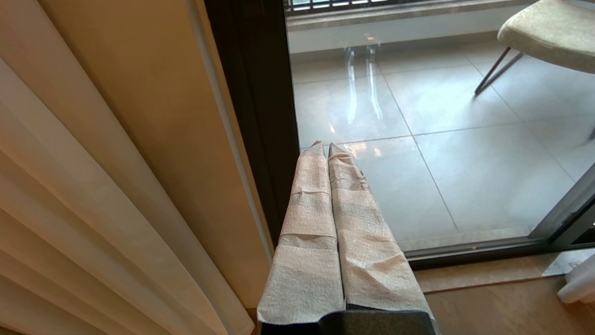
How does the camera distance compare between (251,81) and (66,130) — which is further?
(251,81)

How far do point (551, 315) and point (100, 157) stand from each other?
4.572 ft

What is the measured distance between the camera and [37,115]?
0.350 metres

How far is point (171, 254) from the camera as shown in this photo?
565mm

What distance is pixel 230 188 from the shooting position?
597 millimetres

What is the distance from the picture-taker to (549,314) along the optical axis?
106.5cm

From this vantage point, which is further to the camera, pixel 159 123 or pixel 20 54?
pixel 159 123

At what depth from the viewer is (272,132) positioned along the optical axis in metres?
0.623

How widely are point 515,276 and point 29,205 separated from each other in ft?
4.641

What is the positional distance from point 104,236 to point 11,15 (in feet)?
0.969

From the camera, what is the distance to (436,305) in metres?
1.097

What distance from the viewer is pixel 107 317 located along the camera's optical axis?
0.604m

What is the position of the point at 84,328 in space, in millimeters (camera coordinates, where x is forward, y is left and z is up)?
(606, 409, -310)

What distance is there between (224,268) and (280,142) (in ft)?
1.277

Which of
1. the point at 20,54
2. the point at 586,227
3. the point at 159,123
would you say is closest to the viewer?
the point at 20,54

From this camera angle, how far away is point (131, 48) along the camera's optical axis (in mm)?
392

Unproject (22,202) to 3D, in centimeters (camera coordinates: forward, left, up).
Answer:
(38.9, 33.4, -4.2)

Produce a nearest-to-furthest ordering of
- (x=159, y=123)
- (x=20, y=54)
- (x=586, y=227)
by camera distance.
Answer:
(x=20, y=54) → (x=159, y=123) → (x=586, y=227)

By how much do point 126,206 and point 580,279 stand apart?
128.0cm

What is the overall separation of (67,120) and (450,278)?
4.073 ft

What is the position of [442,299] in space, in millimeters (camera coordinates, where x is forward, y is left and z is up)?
(1118, -521, -474)

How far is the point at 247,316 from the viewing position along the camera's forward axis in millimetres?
1003

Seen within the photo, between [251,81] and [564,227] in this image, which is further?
[564,227]
